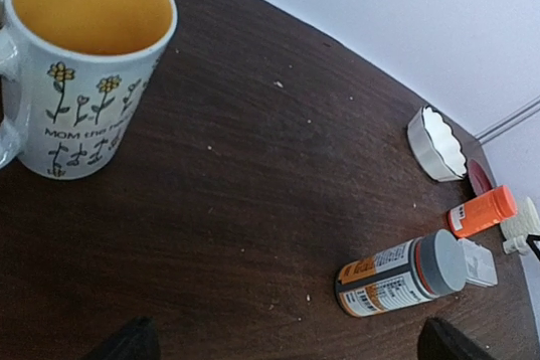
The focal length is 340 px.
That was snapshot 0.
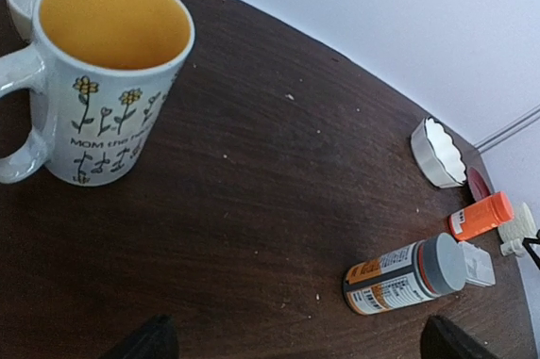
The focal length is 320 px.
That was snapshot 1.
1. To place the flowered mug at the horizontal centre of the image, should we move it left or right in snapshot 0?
right
